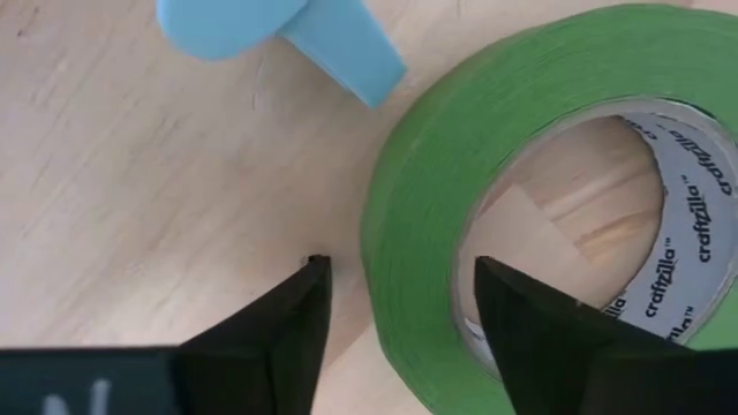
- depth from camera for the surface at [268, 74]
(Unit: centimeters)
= 9
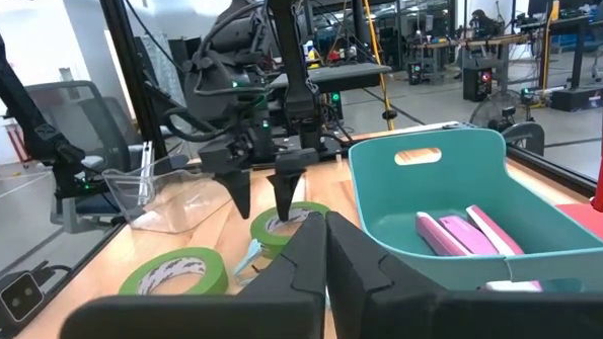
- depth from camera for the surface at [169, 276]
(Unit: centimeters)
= 41
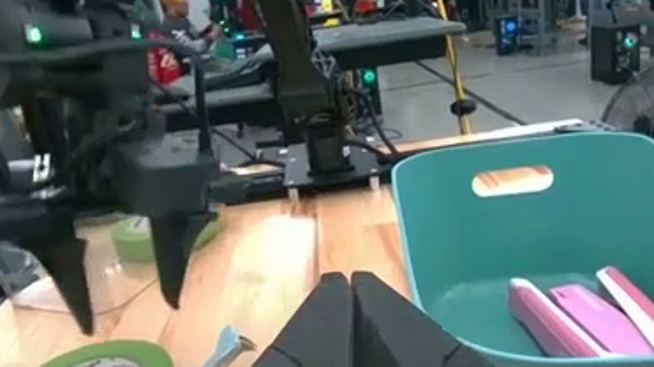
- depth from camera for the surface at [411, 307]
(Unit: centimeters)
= 9
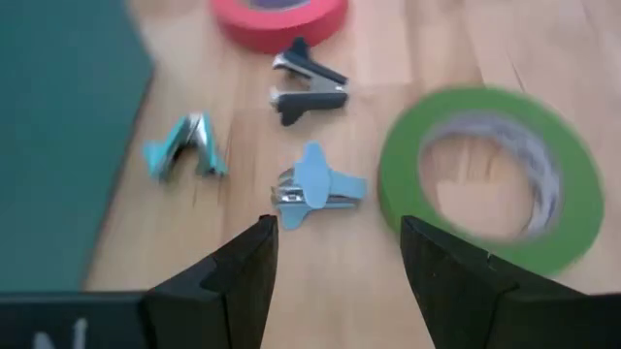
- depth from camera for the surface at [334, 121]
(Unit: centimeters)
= 22
